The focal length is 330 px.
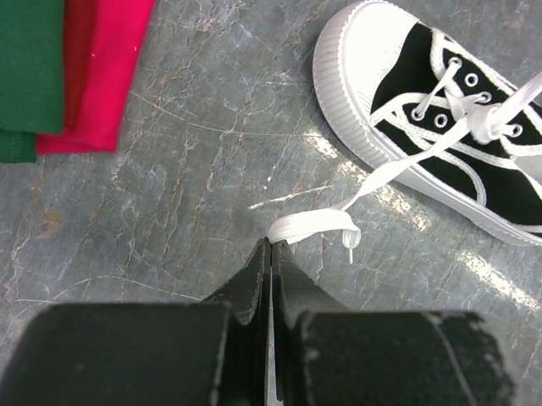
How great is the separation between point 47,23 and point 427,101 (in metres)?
0.227

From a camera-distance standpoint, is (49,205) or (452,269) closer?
(49,205)

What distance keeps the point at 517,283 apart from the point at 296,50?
0.912 ft

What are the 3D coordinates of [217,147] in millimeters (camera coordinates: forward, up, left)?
(240, 41, 42)

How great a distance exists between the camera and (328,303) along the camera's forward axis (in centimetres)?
8.2

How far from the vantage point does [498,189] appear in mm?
217

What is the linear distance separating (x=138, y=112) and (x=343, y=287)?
0.201 m

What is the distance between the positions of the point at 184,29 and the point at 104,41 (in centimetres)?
5.4

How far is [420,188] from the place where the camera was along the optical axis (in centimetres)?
25.1

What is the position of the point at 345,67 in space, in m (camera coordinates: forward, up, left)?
(0.212, 0.088, -0.045)

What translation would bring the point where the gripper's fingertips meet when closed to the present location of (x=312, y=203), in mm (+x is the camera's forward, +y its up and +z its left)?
(106, 19, -29)

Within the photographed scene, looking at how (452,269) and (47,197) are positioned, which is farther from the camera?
(452,269)

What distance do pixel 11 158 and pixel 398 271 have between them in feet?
0.915

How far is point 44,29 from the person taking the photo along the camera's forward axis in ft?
0.577

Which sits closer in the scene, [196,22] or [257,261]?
[257,261]

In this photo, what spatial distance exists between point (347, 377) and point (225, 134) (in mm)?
225

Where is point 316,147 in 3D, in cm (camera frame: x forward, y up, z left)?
(25.3, 4.3, -3.1)

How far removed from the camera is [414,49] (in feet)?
0.711

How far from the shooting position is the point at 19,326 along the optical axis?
224 millimetres

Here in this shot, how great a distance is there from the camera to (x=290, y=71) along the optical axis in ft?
0.808

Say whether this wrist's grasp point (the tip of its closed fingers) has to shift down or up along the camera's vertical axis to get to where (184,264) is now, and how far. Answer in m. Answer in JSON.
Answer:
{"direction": "down", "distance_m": 0.025}

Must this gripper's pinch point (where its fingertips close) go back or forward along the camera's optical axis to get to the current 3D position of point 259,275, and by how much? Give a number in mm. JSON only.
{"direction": "back", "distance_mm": 48}

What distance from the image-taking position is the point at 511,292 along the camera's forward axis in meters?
0.293

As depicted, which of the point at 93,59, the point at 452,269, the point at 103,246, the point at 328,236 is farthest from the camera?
the point at 452,269

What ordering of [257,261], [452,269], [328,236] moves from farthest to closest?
[452,269] → [328,236] → [257,261]

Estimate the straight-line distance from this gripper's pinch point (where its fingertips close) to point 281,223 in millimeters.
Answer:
14

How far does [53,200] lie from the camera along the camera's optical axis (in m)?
0.223
